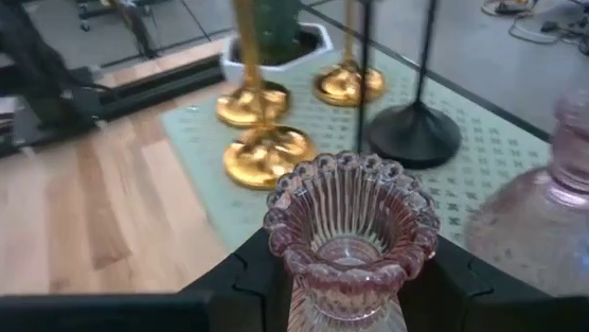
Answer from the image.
Prompt: farther from camera: the spot at pixel (528, 154) than the spot at pixel (5, 82)? Reply YES or NO.
Response: NO

Prompt: Tell me how far into the scene the spot at pixel (32, 178) sits, measured from the camera. Tell me briefly.
Response: Maybe 19.6in.

Prompt: What's nearer the camera in this picture, the spot at pixel (158, 34) or the spot at pixel (157, 129)? Tell me briefly.
Response: The spot at pixel (157, 129) is the nearer one.

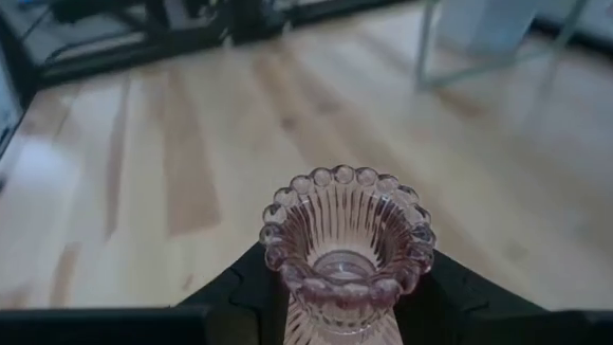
Prompt: farther from camera: the spot at pixel (207, 262) than the spot at pixel (342, 88)? Reply YES or NO.
Response: NO

Prompt: Tell me how far into the scene the spot at pixel (511, 149) sits, measured from the camera. Tell me briefly.
Response: Maybe 12.3in.

Prompt: What's nearer the camera in this picture, the spot at pixel (578, 219) or the spot at pixel (605, 342)? Tell me briefly.
Response: The spot at pixel (605, 342) is the nearer one.

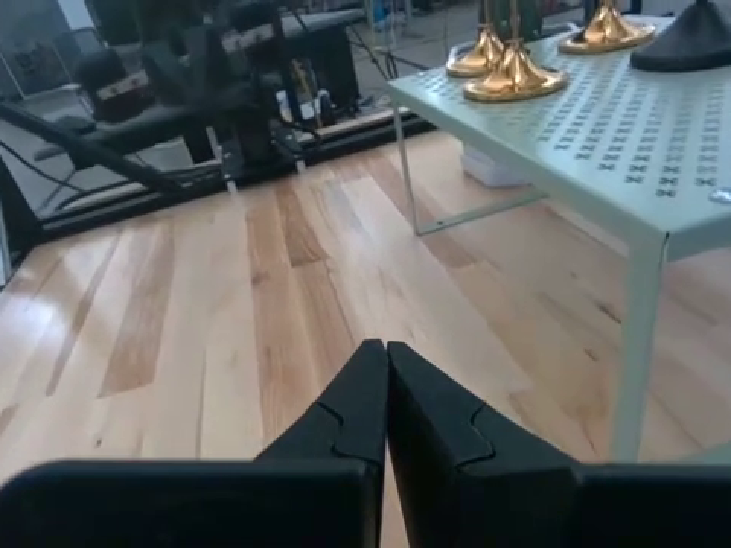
Prompt: farther from camera: the spot at pixel (536, 177) than the spot at pixel (131, 175)? Reply YES or NO.
Response: NO

Prompt: Tell me how far into the scene the spot at pixel (297, 299) sits, measured from the camera. Tell me briefly.
Response: Maybe 17.7in.

Prompt: What's nearer the camera in this picture, the spot at pixel (549, 130) or the spot at pixel (386, 216)? Tell me briefly.
Response: The spot at pixel (549, 130) is the nearer one.

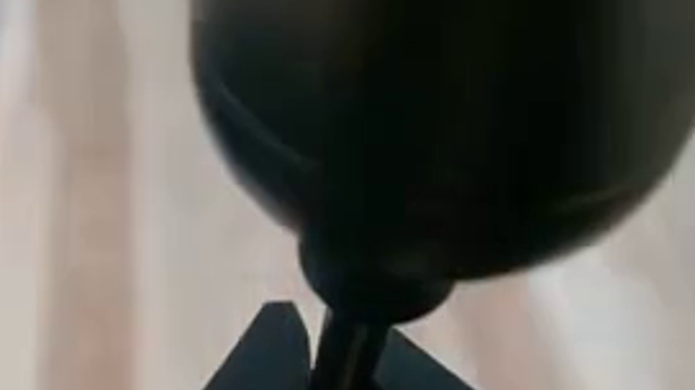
Prompt: farther from camera: the spot at pixel (352, 175) than the spot at pixel (675, 365)? Reply YES or NO.
Response: NO

Prompt: Tell me how far into the scene the spot at pixel (183, 311) sits, measured from the camera. Tell me briefly.
Response: Maybe 14.3in.

Prompt: What's nearer the camera in this picture, the spot at pixel (198, 257) or the spot at pixel (509, 168)? Tell me briefly.
Response: The spot at pixel (509, 168) is the nearer one.

